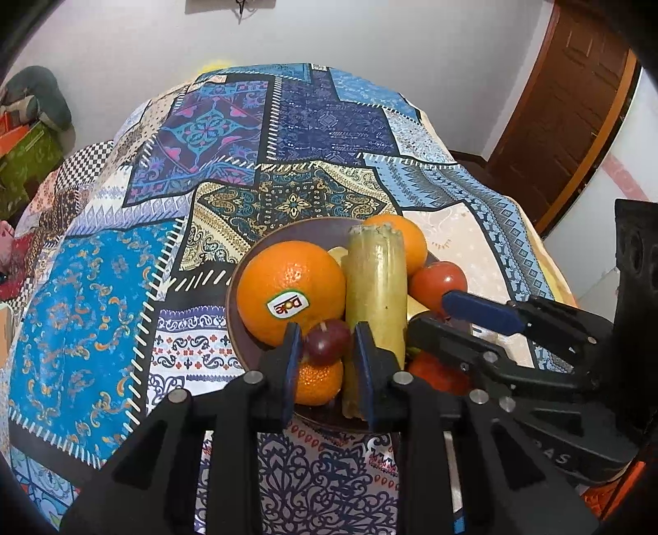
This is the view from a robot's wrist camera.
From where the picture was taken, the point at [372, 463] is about 121 millimetres away.
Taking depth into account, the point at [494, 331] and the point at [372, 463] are 112 millimetres apart.
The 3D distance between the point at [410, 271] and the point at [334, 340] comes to 107 millimetres.
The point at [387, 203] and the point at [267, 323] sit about 217 millimetres from each other.
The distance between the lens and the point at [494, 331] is 128 millimetres.
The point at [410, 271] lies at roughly 195 millimetres from the camera.
